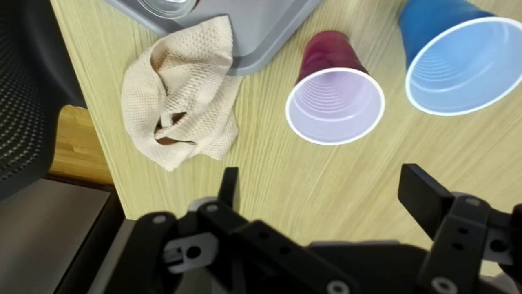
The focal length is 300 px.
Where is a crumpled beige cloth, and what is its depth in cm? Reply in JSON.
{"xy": [192, 94], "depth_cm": 35.7}
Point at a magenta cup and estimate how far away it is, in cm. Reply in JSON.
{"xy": [334, 106], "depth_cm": 34.6}
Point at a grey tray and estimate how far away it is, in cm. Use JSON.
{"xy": [261, 25], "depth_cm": 35.2}
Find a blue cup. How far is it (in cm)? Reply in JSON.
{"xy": [461, 70], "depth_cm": 29.8}
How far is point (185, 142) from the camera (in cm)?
45.4
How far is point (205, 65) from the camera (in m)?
0.356
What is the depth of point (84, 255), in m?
1.547
